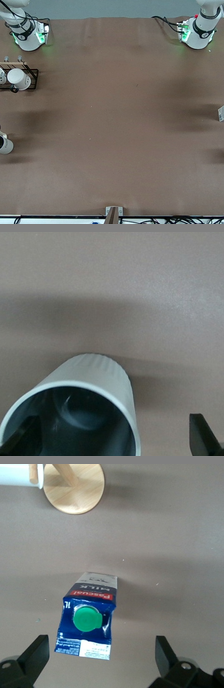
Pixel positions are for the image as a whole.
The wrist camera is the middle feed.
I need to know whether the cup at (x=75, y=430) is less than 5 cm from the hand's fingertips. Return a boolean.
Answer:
false
